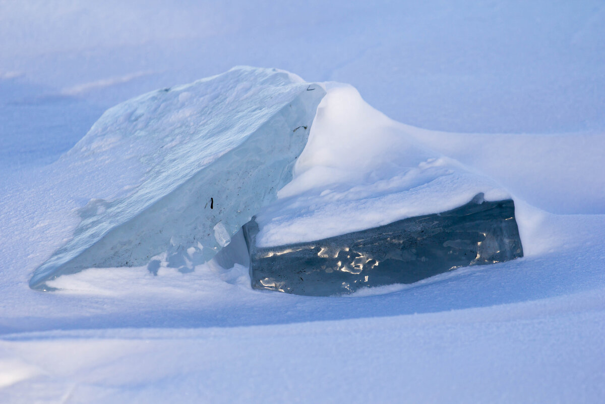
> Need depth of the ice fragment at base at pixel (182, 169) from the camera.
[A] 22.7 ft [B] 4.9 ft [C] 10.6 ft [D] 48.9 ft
B
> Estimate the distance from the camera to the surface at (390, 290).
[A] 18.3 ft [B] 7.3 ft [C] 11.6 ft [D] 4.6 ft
D
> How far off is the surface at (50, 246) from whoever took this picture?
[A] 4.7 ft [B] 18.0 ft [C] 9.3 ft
A
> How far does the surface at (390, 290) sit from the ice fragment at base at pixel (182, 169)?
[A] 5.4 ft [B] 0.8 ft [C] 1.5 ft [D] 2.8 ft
C
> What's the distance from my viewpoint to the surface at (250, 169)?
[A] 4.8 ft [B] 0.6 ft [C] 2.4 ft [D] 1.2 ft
A
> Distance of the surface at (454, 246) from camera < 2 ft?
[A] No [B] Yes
A
